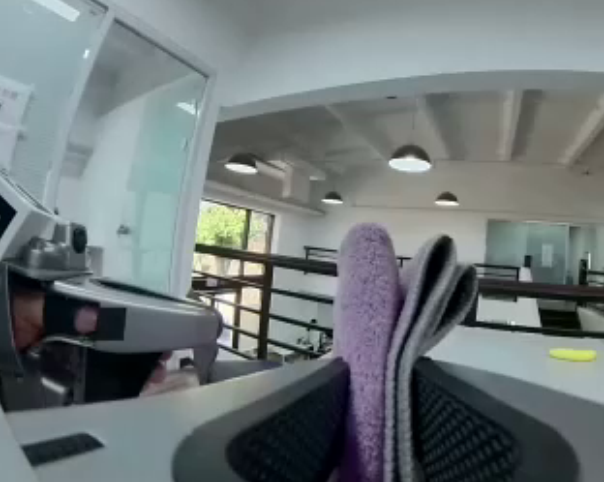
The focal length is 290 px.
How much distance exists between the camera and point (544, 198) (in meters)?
4.962

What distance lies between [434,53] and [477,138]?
4.581 m

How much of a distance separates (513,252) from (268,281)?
19.898 ft

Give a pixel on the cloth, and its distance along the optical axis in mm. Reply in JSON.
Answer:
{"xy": [376, 378], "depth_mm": 99}

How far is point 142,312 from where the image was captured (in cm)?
16.8

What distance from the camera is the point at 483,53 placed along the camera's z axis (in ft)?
4.202

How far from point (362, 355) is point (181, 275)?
8.099 ft

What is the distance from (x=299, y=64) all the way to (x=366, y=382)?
241.4cm

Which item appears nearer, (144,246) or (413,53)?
(413,53)

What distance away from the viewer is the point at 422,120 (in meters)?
4.651

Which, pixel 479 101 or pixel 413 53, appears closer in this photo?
pixel 413 53

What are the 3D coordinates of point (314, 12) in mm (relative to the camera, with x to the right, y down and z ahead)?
(-1, -1886, 2068)

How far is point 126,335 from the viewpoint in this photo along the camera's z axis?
0.163 m

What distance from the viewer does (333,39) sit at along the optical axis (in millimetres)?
1916

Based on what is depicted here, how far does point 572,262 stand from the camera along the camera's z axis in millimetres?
4752

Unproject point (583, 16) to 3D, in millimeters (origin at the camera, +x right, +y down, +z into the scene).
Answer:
(1581, -1372, 911)

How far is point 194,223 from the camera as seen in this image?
2.402 meters

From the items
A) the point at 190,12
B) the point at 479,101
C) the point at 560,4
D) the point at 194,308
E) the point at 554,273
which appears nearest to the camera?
the point at 194,308
